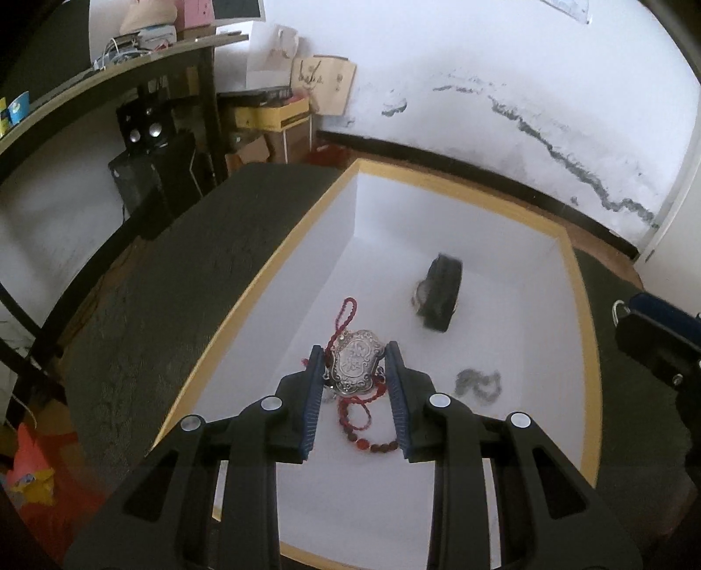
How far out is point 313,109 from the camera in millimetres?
1181

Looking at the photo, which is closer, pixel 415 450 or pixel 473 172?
pixel 415 450

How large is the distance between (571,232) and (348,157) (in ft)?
4.641

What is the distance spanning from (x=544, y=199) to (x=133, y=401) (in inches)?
73.29

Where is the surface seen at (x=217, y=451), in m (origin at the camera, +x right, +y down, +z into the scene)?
(-0.039, 0.049, 0.060)

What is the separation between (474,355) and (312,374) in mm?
202

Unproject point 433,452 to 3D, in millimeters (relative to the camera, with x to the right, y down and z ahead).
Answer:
(23, 48, 64)

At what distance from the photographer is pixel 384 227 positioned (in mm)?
312

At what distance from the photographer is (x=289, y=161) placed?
1191mm

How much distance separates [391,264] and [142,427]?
0.319 meters

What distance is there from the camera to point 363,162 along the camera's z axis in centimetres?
26.0

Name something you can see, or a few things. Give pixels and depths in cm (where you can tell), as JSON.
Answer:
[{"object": "dark watch", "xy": [439, 298], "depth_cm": 21.5}, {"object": "open box", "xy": [307, 228], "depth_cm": 19.9}, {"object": "embossed silver pendant", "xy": [354, 366], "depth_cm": 11.3}, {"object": "small grey chain", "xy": [479, 384]}, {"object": "red bead cord", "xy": [357, 421]}]

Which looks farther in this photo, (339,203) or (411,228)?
(411,228)

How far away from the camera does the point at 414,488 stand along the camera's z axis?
16.4 centimetres

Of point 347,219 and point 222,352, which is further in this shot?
point 347,219

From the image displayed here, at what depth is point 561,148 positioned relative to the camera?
3.348ft

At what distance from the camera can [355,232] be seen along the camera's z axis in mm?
331

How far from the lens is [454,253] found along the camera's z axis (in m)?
0.302
